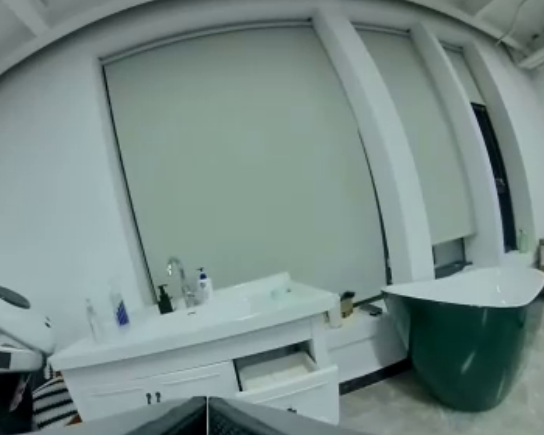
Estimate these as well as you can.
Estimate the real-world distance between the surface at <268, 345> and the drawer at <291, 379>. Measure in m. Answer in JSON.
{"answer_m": 0.18}
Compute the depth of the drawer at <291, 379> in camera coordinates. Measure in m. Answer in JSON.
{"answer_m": 0.53}
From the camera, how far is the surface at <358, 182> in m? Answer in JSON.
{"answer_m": 1.61}
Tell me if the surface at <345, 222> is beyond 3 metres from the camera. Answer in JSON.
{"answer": false}
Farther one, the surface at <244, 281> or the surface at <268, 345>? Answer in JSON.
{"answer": "surface at <244, 281>"}
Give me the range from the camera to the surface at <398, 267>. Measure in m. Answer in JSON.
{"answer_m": 1.52}
